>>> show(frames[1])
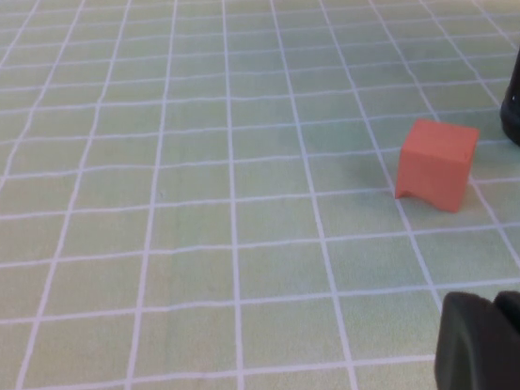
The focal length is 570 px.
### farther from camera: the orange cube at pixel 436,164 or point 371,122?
Point 371,122.

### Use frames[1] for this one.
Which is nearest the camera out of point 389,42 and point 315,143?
Point 315,143.

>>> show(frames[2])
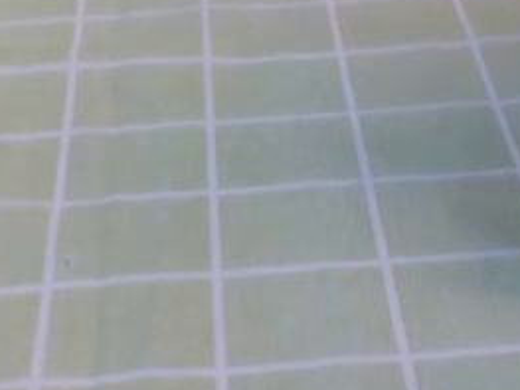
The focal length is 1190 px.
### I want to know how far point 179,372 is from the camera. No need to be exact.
Approximately 31 centimeters.

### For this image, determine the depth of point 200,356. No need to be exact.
Approximately 31 centimeters.

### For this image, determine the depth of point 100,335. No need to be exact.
Approximately 32 centimeters.

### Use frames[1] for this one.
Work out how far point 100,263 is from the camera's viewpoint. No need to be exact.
Approximately 30 centimeters.

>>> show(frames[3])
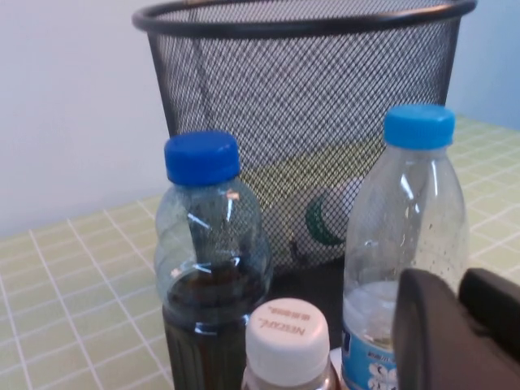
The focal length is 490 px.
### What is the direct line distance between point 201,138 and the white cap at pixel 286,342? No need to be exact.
Approximately 13 centimeters.

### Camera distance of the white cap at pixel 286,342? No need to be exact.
Approximately 18 centimeters.

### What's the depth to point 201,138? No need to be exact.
Approximately 27 centimeters.

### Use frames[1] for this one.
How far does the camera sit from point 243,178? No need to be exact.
Approximately 35 centimeters.

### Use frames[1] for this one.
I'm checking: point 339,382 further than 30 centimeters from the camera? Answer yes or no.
No.

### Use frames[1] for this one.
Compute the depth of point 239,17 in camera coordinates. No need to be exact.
Approximately 55 centimeters.

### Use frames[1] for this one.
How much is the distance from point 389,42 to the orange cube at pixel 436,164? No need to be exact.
Approximately 22 centimeters.

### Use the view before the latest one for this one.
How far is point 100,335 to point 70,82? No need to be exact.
Approximately 13 centimeters.

